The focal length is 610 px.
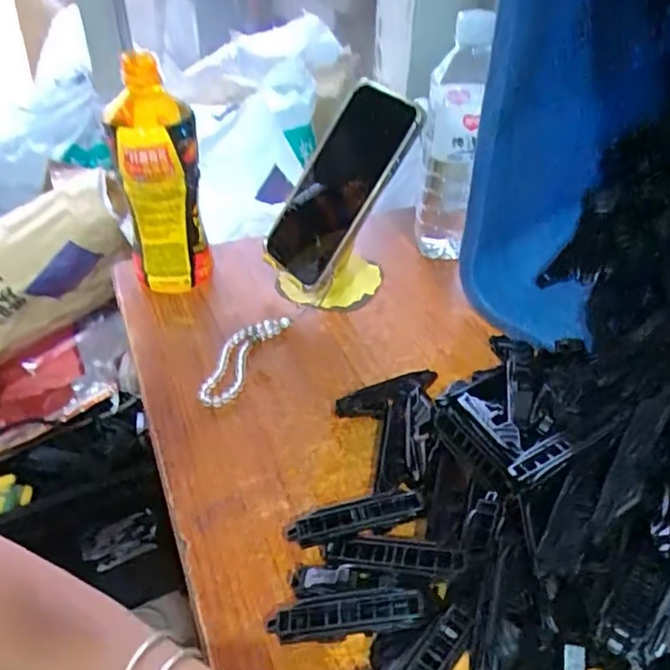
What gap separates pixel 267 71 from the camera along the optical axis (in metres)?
1.308

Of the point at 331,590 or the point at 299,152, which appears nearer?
the point at 331,590

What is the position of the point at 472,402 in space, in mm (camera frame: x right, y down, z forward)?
(94, 46, 415)

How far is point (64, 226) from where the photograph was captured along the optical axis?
0.695 metres

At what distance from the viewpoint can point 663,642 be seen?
273 millimetres

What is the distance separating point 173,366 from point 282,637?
0.238 metres

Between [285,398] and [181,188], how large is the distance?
191 mm

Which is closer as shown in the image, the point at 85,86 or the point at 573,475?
the point at 573,475

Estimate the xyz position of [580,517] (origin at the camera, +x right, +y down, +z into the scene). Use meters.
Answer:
(0.125, 0.093, 0.311)

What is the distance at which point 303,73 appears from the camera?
3.977ft

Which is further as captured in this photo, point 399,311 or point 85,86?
point 85,86

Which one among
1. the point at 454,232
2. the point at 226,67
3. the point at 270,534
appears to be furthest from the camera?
the point at 226,67

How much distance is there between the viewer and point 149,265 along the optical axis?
0.526m

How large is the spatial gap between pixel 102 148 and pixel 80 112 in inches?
5.72

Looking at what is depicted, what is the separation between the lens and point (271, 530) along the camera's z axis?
1.183ft

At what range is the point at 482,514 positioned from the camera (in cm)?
33.7

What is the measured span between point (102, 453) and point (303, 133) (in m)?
0.678

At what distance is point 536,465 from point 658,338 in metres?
0.144

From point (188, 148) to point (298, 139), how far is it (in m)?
0.627

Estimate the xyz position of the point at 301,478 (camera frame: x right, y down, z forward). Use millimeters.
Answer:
(-21, 93, 392)

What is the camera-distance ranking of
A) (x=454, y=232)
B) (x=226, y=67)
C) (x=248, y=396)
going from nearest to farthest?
(x=248, y=396)
(x=454, y=232)
(x=226, y=67)

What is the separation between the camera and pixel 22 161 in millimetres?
1107

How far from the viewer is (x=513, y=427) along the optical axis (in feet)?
1.250
